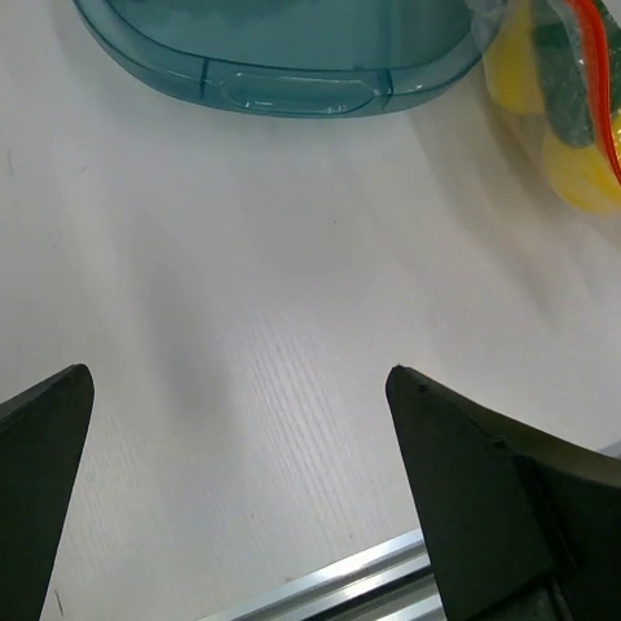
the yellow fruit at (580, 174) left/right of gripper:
Right.
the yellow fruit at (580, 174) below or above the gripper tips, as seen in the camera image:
Above.
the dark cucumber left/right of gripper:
Right.
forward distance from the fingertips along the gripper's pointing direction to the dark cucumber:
20.0 cm.
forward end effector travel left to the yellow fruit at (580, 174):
17.8 cm.
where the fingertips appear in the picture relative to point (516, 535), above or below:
Above.
